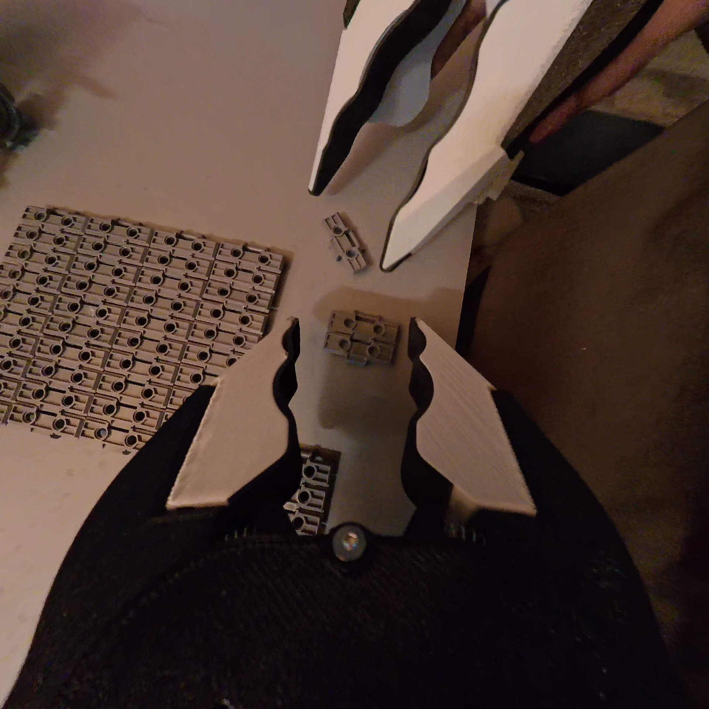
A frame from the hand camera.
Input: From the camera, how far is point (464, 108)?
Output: 10.5 cm
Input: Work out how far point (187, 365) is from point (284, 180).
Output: 12.5 cm
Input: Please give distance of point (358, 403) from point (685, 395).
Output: 12.9 cm
